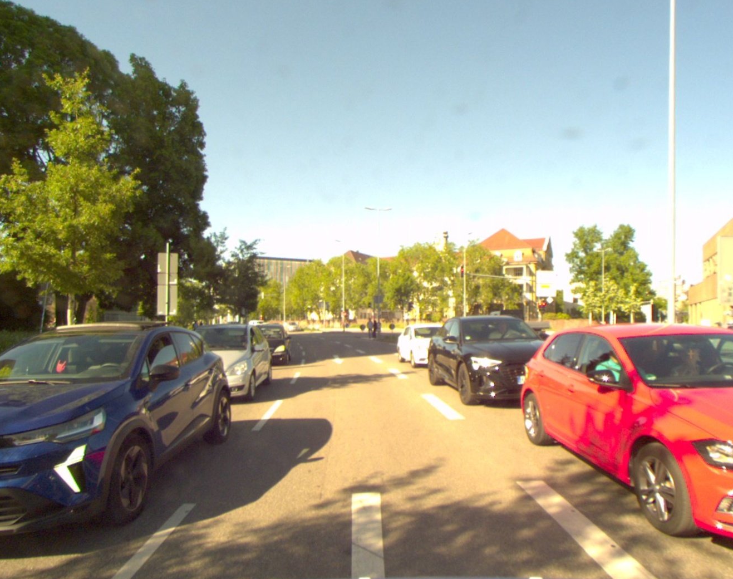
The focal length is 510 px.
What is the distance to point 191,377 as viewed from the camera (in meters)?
5.86

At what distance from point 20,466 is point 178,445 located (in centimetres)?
183

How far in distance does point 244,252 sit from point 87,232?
2393 centimetres

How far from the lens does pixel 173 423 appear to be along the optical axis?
5.08m

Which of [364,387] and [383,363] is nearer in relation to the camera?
[364,387]

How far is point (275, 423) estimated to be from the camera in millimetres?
8429

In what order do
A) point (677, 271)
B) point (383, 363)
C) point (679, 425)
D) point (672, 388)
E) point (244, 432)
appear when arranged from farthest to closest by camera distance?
point (383, 363) → point (677, 271) → point (244, 432) → point (672, 388) → point (679, 425)

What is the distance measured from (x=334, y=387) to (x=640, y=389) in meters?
8.91

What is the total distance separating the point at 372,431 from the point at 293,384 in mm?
6656

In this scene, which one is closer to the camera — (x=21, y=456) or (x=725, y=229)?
(x=21, y=456)

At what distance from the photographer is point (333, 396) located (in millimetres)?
11367

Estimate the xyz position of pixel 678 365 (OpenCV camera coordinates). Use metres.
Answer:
(2.73, 0.68, 4.43)

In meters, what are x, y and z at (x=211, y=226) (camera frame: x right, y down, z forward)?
(-10.12, -3.94, 33.10)

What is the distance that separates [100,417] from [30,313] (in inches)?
1668

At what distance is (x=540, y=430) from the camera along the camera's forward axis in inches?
219

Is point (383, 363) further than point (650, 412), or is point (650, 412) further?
point (383, 363)

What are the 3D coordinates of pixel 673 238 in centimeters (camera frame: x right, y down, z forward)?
(840, -136, 1411)

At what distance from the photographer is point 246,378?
9.95 m

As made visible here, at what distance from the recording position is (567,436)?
480cm

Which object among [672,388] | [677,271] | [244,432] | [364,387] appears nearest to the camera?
[672,388]

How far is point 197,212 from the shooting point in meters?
31.2

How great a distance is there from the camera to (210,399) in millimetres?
6077

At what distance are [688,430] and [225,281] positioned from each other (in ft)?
64.6
